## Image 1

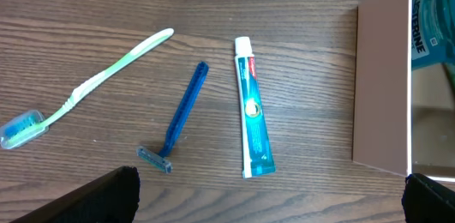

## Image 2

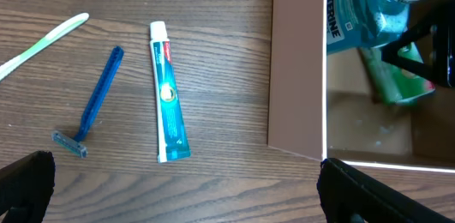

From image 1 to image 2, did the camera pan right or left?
right
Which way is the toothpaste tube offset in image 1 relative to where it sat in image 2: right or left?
right
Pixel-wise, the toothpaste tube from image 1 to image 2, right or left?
left
